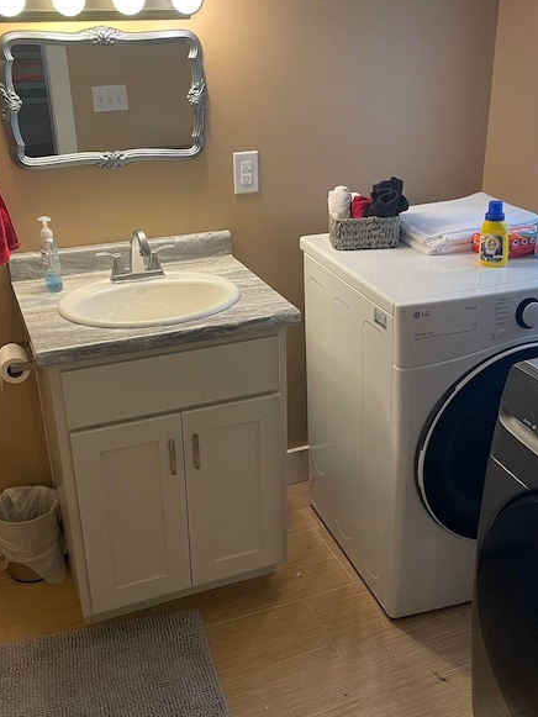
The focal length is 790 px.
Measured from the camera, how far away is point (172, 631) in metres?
2.08

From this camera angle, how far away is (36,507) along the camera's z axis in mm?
2307

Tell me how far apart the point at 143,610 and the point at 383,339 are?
1013 mm

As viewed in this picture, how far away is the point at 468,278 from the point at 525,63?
2.84 ft

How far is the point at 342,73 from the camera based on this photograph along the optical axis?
91.0 inches

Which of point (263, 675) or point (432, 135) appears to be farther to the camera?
point (432, 135)

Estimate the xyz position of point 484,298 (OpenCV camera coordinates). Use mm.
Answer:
(490, -137, 1792)

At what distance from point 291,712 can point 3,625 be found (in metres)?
0.83

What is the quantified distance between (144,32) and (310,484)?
1440 millimetres

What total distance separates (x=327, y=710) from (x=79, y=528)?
2.41ft

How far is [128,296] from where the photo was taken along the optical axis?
2099 millimetres

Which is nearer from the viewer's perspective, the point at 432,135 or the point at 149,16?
the point at 149,16

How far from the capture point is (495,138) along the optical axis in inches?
99.6

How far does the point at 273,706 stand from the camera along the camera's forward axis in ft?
6.08

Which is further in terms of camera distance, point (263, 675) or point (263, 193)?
point (263, 193)

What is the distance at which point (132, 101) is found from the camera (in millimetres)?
2106

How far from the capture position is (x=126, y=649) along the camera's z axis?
202cm

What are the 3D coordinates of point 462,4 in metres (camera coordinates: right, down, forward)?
(0.58, -1.06, 2.37)

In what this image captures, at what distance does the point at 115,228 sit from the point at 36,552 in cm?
94

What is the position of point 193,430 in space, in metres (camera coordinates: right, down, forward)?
(-0.19, 0.18, 1.93)

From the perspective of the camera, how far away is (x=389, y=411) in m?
1.87
